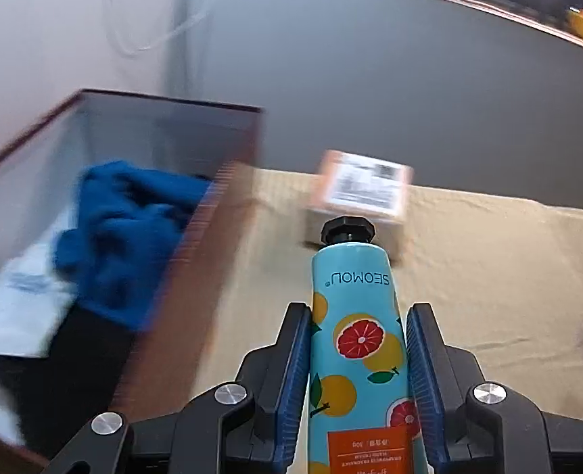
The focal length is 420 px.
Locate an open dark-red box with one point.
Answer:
(213, 245)

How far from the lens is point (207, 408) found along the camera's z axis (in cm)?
7.8

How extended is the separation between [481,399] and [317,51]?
0.73 metres

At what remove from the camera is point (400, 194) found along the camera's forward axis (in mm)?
363

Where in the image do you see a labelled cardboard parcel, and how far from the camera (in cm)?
(362, 191), 36.1 cm

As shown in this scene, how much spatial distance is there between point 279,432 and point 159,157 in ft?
1.15

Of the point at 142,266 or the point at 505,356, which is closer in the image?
the point at 142,266

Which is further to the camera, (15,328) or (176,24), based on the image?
(176,24)

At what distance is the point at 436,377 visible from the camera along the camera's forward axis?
8.2cm

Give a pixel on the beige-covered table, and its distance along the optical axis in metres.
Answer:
(504, 272), 0.357 metres

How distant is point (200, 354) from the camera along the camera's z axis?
0.856ft

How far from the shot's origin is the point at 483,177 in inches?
33.04

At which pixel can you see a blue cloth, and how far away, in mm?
(125, 232), 242 mm

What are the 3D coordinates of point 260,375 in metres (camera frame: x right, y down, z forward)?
(-0.008, 0.031, 0.091)

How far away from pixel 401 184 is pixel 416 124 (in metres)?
0.46

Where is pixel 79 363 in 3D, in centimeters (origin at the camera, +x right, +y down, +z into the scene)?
(-13.0, 7.7, 22.2)

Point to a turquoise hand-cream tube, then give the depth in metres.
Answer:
(362, 367), 0.102 metres

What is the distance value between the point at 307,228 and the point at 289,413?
0.28 m

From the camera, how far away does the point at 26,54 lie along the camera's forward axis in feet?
0.94

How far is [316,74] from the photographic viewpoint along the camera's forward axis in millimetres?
733

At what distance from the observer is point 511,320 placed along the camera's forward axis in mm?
312

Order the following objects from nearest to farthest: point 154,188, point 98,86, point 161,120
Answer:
point 154,188 < point 161,120 < point 98,86
